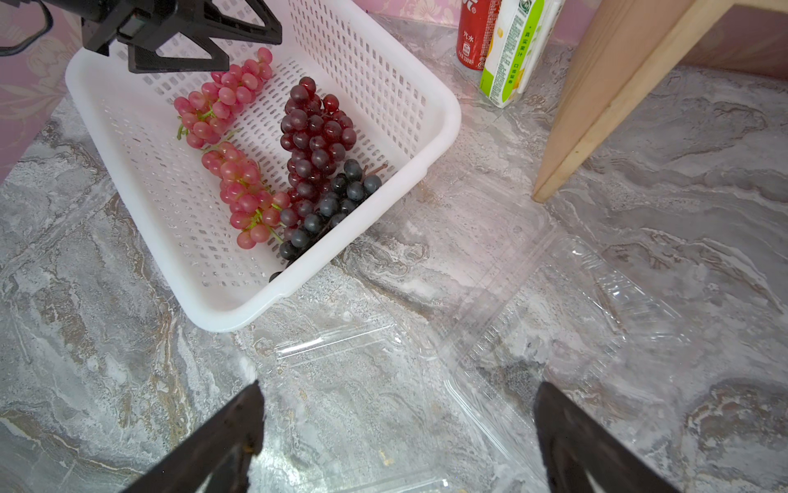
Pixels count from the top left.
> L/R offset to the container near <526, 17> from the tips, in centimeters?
right 11.7 cm
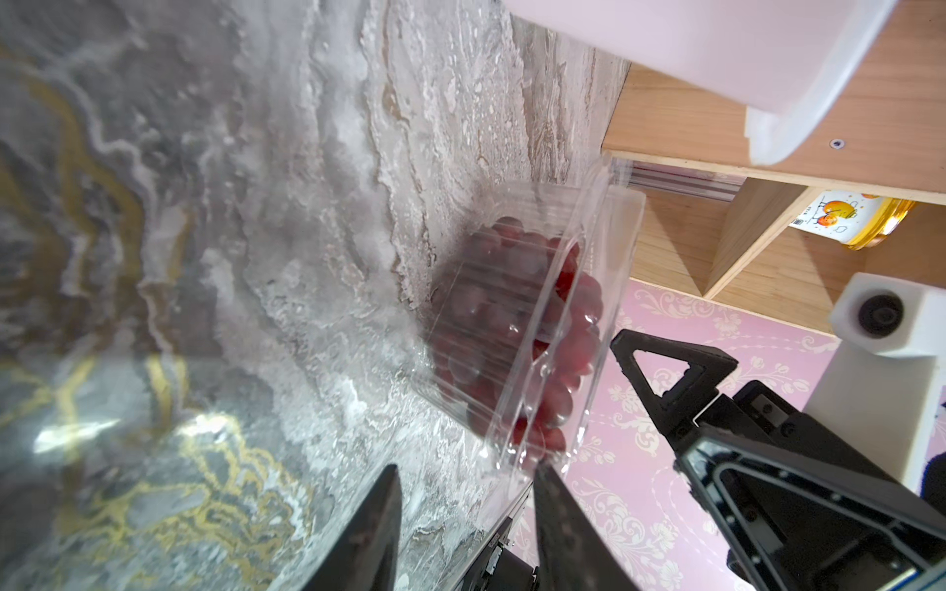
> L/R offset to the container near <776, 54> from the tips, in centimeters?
right 7.1 cm
